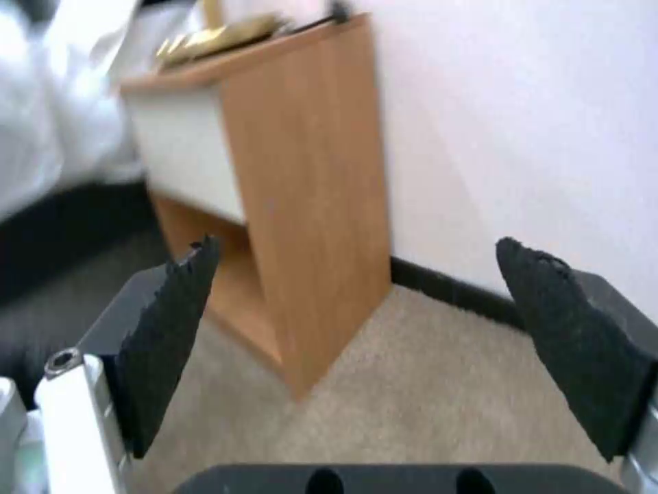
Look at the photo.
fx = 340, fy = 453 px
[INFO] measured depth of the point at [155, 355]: 9 cm
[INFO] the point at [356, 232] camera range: 67 cm
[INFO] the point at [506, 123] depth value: 51 cm
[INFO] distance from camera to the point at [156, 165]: 66 cm
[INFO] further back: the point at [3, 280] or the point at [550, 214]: the point at [3, 280]
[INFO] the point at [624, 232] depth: 46 cm
